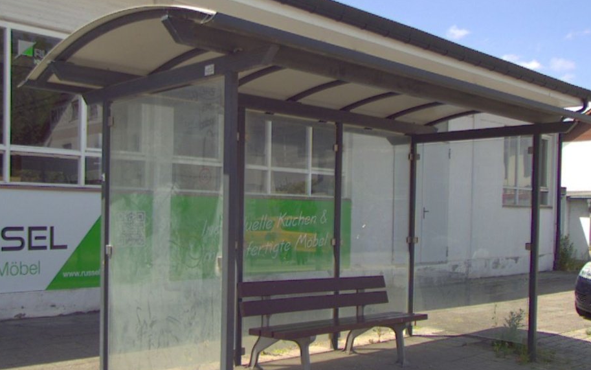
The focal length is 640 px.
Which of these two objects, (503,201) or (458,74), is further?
(503,201)

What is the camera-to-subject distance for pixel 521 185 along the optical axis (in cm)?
1754

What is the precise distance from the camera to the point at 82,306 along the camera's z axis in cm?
797

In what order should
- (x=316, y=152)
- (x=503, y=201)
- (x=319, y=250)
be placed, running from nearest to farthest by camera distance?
(x=319, y=250), (x=503, y=201), (x=316, y=152)

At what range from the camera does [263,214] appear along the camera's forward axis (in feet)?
34.5

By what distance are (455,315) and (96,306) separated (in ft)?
16.0

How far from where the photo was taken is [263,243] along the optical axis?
10.5 m

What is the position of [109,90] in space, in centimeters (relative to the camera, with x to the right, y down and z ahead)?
(-139, -67, 467)

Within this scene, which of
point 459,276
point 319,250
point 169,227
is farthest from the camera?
point 459,276

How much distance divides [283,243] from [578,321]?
174 inches

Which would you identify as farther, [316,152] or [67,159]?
[316,152]

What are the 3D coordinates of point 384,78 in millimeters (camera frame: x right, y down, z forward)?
(627, -734, 4838)

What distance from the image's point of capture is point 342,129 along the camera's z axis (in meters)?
6.68

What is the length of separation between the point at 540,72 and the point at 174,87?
1383 centimetres

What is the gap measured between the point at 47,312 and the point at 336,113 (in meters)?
4.29

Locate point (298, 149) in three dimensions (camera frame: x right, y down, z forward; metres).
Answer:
(0.03, -1.02, 19.78)

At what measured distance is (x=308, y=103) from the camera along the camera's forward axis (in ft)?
20.6

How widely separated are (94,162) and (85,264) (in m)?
1.30

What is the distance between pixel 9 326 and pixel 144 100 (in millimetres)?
3931

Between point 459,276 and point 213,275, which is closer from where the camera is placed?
point 213,275

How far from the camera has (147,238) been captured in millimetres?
8877

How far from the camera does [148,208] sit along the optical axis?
8.88m

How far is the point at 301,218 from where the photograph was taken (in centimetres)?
1123
